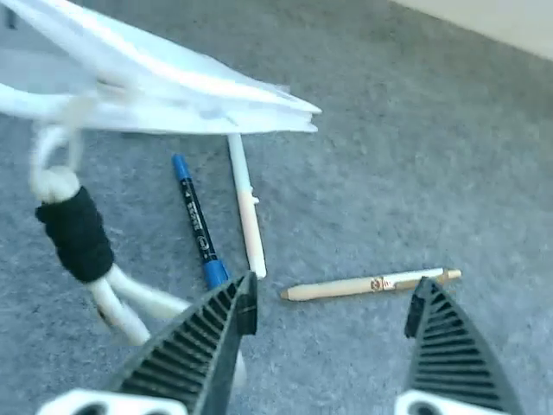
Operator: Which is the more distant of the spot at (299, 21) and the white pen at pixel (244, 207)?
A. the spot at (299, 21)
B. the white pen at pixel (244, 207)
Robot: A.
Operator: Depth estimate for the blue pen at pixel (194, 221), please.
A. 30 centimeters
B. 53 centimeters
Robot: A.
Operator: what is distance of the beige pen at pixel (371, 283) to the camera
A. 15 centimeters
B. 30 centimeters
Robot: B.
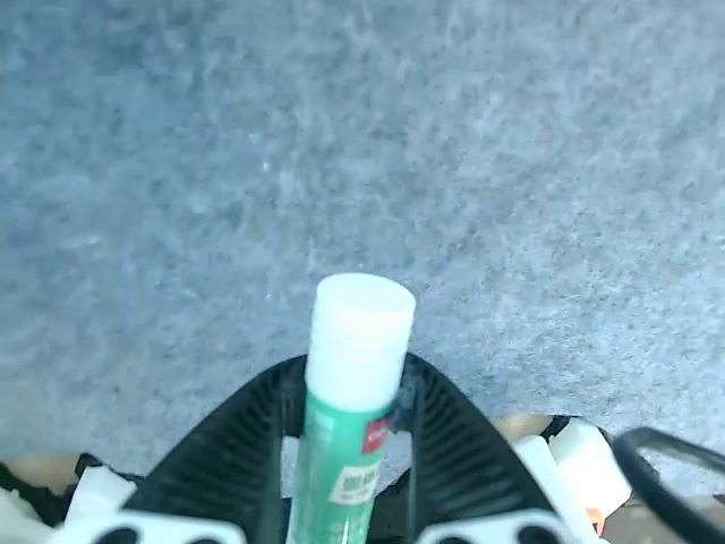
Operator: Which is the more distant of the spot at (577, 246) and the green glue stick at pixel (352, 397)?
A. the spot at (577, 246)
B. the green glue stick at pixel (352, 397)
Robot: A.
Operator: Depth estimate for the spot at (338, 40), please.
A. 8 centimeters
B. 15 centimeters
Robot: B.
Operator: what is distance of the spot at (691, 393) to the camera
A. 103 centimeters
B. 25 centimeters
C. 50 centimeters
D. 210 centimeters
Robot: B.
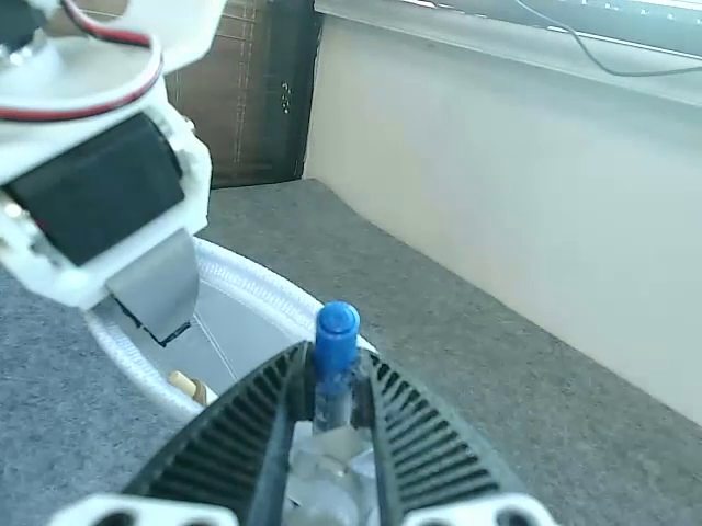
Operator: Which is the more distant of the spot at (416, 213) and the blue-capped pen at pixel (335, 350)?
A. the blue-capped pen at pixel (335, 350)
B. the spot at (416, 213)
Robot: B.
Operator: Depth estimate for the spot at (89, 445), please.
A. 14 centimeters
B. 30 centimeters
Robot: B.
Operator: what is distance of the spot at (453, 198) to the camera
A. 57 centimeters
B. 31 centimeters
C. 18 centimeters
Robot: A.
